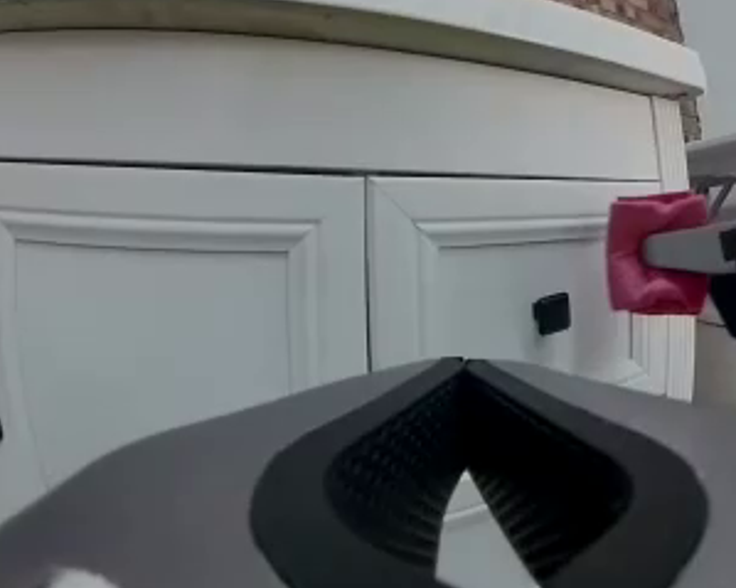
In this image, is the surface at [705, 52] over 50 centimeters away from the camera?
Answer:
yes
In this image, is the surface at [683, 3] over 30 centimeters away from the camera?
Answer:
yes
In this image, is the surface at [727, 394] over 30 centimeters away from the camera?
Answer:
yes
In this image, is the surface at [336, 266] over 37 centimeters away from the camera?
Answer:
no
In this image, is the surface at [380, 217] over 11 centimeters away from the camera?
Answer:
yes
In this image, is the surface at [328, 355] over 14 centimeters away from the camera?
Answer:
yes
